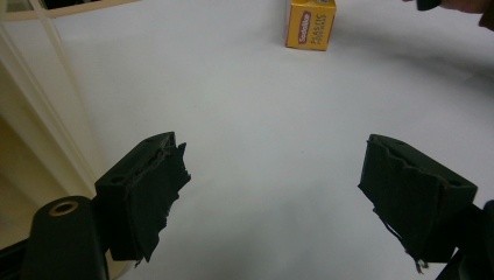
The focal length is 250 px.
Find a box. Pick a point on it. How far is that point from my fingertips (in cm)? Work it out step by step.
Where the fingertips would meet: pixel (268, 156), depth ≈ 11.4 cm
Box: pixel (309, 13), depth ≈ 29.1 cm
Forward = object depth - fingertip depth = 29.1 - 11.4 = 17.7 cm
Right of the fingertips ≈ 6.2 cm
Down from the fingertips ≈ -15.4 cm
Straight-line distance = √(forward² + right² + down²) = √(17.7² + 6.2² + (-15.4)²) = 24.3 cm
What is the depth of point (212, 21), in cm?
37.1
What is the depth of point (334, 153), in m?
0.210
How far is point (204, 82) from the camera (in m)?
0.271
